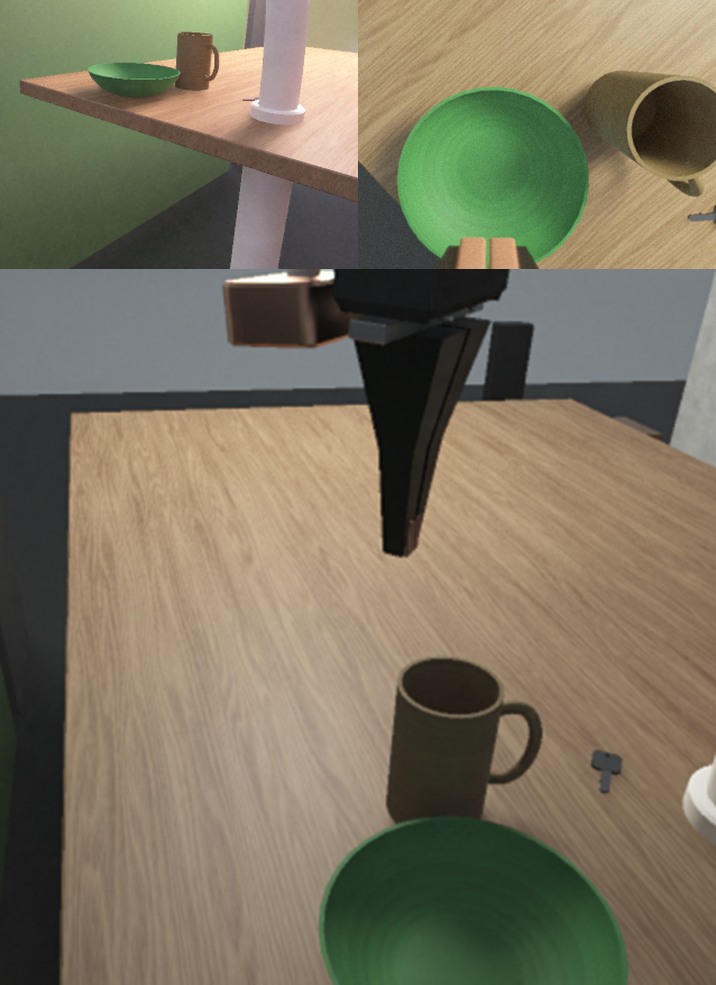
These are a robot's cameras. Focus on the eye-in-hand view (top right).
- required lateral move for the mug: right
- the mug offset from fingertips along pointing direction: 243 millimetres
